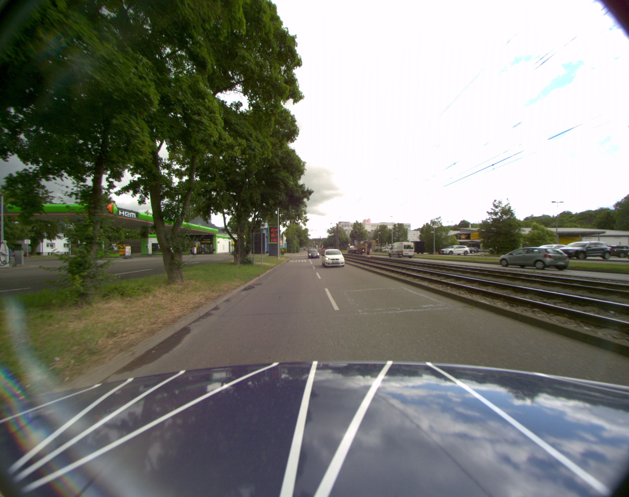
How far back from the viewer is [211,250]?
48.7 m

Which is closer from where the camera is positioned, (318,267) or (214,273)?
(214,273)

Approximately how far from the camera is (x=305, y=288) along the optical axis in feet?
30.9

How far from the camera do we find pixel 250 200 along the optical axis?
15.6 metres

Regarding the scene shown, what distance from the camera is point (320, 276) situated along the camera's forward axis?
13.2 metres

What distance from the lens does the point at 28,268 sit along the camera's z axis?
1596 cm

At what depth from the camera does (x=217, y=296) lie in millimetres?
7280

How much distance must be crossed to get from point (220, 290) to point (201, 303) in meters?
1.80

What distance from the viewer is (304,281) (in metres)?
11.6

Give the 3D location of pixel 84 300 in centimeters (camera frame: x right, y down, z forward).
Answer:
(-486, 104, 463)

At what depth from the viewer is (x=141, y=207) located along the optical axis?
30.7 feet

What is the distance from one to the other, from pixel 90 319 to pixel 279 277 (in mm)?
9099

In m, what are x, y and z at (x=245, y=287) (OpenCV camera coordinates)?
(-2.99, 1.57, 9.46)

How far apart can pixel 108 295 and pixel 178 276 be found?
217 cm

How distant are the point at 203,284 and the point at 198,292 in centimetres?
129

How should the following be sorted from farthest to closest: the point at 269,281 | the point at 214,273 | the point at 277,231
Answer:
the point at 277,231, the point at 269,281, the point at 214,273

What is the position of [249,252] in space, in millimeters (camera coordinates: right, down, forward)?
(-5409, 138, 17948)

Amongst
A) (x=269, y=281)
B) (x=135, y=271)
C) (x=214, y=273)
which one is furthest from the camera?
(x=135, y=271)

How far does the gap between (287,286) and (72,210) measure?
696 centimetres

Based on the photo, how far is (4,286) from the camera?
8.34 m

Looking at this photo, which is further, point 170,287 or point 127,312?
point 170,287

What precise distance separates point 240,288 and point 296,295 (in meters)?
2.47

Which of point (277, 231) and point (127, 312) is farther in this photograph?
point (277, 231)
